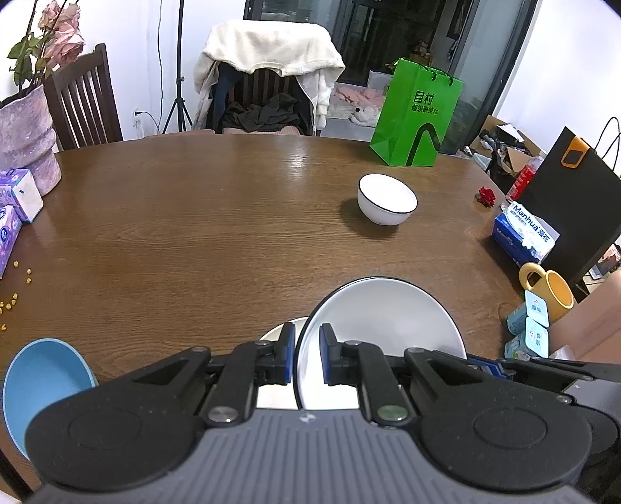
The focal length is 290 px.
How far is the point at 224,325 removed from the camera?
358mm

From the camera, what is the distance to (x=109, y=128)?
2.861ft

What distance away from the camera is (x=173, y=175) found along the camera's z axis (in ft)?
1.750

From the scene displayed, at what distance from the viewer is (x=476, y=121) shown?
2292 millimetres

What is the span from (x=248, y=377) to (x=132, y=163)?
25.62 inches

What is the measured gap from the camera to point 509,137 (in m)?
2.076

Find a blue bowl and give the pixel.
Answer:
[42, 380]

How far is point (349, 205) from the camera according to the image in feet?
1.849

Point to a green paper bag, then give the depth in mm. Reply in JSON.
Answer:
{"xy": [417, 116], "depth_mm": 609}

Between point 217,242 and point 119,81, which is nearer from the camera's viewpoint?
point 217,242

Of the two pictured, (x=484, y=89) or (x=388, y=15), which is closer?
(x=484, y=89)

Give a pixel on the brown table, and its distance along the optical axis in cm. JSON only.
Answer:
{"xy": [193, 232], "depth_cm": 44.7}

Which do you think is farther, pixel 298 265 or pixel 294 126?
pixel 294 126

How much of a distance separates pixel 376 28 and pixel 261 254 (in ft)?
12.725

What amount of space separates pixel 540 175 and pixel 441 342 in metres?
0.629

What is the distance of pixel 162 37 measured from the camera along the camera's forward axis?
1088 millimetres

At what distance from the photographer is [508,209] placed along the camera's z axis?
531mm

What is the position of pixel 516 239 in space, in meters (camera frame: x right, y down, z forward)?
(0.439, -0.043, 0.502)

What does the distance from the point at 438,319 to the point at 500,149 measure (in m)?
2.653

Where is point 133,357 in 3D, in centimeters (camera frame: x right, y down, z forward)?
(-21.9, 12.3, 30.1)

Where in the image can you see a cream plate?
(278,331)
